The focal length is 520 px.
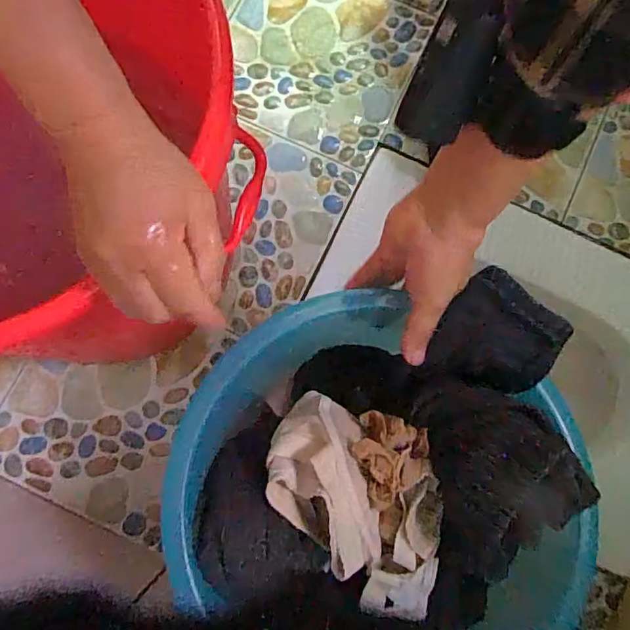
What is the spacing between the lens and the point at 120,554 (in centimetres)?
65.2

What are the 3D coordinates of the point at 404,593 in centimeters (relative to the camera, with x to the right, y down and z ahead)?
(7.1, 22.2, 41.2)

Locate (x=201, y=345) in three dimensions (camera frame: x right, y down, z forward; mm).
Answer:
(-158, 42, 715)

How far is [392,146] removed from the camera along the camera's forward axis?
0.79m

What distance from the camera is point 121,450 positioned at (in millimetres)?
692

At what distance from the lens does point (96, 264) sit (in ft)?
0.95

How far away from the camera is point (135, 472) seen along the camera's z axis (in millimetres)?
685

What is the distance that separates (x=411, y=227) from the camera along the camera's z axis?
1.241 feet

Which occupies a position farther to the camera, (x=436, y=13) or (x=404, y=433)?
(x=436, y=13)

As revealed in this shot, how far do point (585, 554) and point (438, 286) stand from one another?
231 millimetres

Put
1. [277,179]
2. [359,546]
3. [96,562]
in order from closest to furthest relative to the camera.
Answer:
[359,546], [96,562], [277,179]

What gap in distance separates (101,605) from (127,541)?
2.98 inches

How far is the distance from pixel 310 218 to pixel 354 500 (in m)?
0.47

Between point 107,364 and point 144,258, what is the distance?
0.48 metres

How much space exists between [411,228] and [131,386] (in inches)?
19.25

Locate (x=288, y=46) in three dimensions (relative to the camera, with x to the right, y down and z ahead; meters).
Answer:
(-0.042, -0.427, 0.822)

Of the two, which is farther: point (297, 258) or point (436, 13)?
point (436, 13)

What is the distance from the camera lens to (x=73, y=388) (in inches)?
27.80

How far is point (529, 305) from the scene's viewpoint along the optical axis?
405 millimetres

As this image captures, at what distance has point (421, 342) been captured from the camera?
0.41 m

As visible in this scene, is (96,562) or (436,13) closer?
(96,562)

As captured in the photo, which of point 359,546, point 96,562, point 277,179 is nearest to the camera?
point 359,546

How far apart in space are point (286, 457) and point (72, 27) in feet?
1.05
